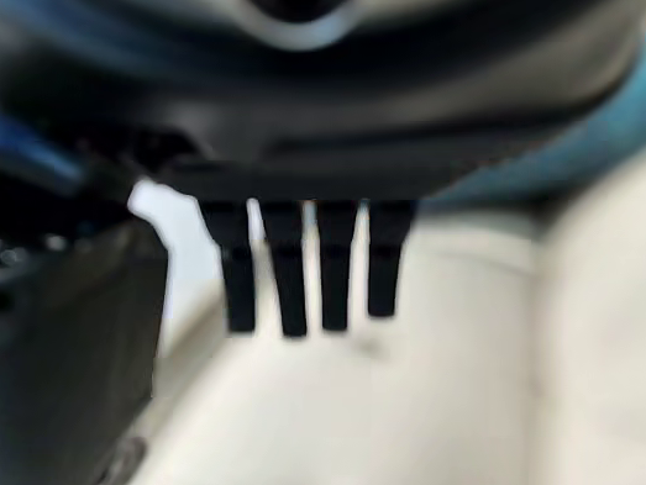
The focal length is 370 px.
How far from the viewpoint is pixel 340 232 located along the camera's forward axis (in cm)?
10.3

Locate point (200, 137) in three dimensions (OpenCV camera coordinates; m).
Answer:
(-0.018, -0.016, 0.058)

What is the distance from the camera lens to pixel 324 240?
104 mm

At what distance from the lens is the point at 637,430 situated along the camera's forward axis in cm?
17.9

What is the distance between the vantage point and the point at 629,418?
0.609ft

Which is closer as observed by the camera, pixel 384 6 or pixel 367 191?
pixel 384 6

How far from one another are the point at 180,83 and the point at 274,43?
1.3 centimetres

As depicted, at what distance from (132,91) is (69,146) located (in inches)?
0.59

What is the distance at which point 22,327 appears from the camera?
0.055 m

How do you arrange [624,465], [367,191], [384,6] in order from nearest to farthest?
[384,6] → [367,191] → [624,465]

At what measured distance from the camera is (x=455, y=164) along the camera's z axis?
0.214ft

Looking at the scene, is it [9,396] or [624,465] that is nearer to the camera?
[9,396]

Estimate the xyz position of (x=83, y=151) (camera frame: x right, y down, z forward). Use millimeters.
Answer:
(-35, -13, 57)

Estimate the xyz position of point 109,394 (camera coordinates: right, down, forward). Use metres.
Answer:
(-0.044, 0.031, 0.075)

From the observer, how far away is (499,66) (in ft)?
0.166

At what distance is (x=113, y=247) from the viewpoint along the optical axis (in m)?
0.064

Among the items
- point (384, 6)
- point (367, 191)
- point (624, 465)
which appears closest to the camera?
point (384, 6)

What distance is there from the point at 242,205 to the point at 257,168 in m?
0.036

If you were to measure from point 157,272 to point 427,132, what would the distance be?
5.7 centimetres

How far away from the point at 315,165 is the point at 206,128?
1.8 centimetres

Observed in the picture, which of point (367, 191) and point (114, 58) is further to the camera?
point (367, 191)

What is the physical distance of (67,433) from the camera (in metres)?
0.071

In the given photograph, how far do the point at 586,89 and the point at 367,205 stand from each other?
2.12 inches
